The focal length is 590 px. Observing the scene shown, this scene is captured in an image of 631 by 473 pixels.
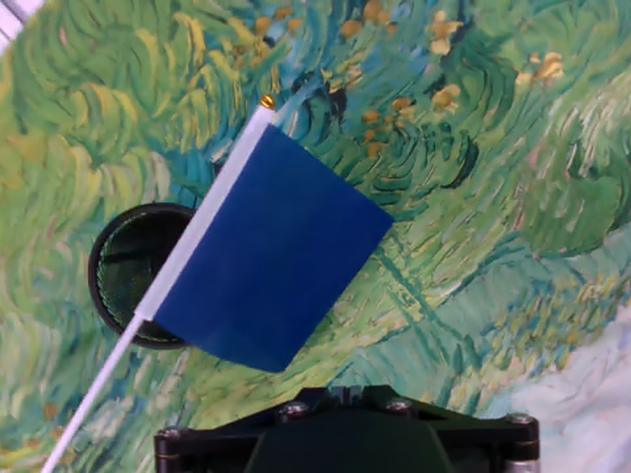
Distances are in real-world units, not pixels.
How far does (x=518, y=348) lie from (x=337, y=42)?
265 millimetres

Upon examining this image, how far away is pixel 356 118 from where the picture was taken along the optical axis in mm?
442

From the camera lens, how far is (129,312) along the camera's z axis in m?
0.388

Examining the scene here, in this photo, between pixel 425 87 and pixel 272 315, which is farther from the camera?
pixel 425 87

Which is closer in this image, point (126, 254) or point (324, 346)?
point (126, 254)

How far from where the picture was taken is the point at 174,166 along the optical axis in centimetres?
45.5

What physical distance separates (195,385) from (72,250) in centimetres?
13.8

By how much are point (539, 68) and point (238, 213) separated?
0.808 feet

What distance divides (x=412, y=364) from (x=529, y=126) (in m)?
0.197

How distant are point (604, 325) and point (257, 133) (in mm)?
288

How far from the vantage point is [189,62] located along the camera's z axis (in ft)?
1.486

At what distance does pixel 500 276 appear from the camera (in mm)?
435

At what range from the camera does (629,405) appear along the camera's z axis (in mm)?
431

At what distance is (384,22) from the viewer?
1.437 ft

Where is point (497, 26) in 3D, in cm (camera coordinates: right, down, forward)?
(13.3, -15.3, 43.0)

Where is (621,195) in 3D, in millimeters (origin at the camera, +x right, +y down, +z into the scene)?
(224, -30, 425)

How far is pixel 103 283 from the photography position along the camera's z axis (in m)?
0.373

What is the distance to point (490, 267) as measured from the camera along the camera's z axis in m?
0.435

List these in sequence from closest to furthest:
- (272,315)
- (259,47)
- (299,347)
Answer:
(272,315) → (299,347) → (259,47)

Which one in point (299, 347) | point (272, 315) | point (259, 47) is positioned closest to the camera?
point (272, 315)

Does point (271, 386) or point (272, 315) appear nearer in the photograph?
point (272, 315)

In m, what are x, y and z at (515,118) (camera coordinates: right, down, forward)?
(0.147, -0.086, 0.430)

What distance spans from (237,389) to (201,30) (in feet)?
0.888
